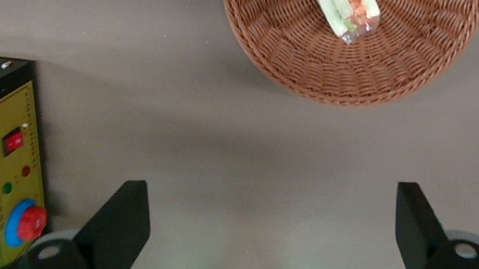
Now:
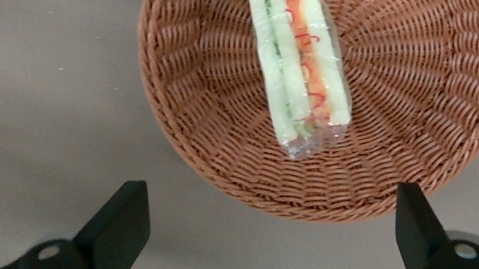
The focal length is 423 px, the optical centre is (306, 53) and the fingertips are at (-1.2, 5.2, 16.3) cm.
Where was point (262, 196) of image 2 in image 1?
[328, 94]
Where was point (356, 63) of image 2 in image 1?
out of view
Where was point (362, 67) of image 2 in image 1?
out of view
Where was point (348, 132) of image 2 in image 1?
[380, 37]
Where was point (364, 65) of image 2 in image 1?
out of view
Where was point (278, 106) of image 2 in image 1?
[331, 14]
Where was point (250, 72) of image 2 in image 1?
[301, 8]
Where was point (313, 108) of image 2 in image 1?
[354, 9]
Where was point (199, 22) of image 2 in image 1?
out of view
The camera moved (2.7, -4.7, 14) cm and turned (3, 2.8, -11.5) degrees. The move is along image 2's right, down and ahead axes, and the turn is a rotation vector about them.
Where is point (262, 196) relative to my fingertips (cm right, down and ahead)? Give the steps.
Same point in image 1: (328, 94)
Lens distortion: small
Without the rotation = (328, 94) rotated by (-3, -2.8, 11.5) degrees = (297, 118)
Parallax in y = 118 - 196 = -78 px
Pixels from centre = 118 - 53 = 65 px
Depth = (focal length * move down - pixels from centre * move ahead) / parallax = (423 * (-4.7) - 65 * 14) / (-78) = (-1988.1 - 910) / (-78) = -2898.1 / (-78) = 37.2 cm
Right of the camera: about -4.0 cm
Down from the camera: about 12.7 cm
Offset = (right, down, depth) - fingertips = (-4.0, 12.7, 37.2) - (-1.2, 5.2, 16.3) = (-2.8, 7.5, 20.9) cm
Is that point where the fingertips would close? no
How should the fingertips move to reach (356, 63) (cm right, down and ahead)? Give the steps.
Same point in image 1: out of view, so can't triangulate
Estimated depth: about 36.7 cm
Right of the camera = (x - centre x) * depth / focal length = (356 - 306) * 36.7 / 423 = 4.3 cm
Down from the camera = (y - centre y) * depth / focal length = (63 - 53) * 36.7 / 423 = 0.9 cm
Offset = (right, down, depth) - fingertips = (4.3, 0.9, 36.7) - (-1.2, 5.2, 16.3) = (5.5, -4.3, 20.4) cm
Is that point where the fingertips would close? no
